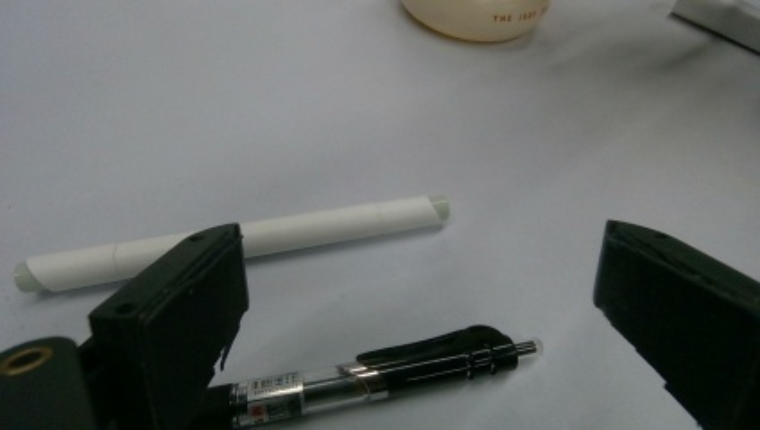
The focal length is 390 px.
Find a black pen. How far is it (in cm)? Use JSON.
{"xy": [474, 352], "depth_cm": 12.5}
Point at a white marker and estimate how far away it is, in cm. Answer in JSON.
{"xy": [110, 264], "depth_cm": 12.7}
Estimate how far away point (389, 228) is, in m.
0.152
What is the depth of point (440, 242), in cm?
15.8
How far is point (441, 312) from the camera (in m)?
0.140
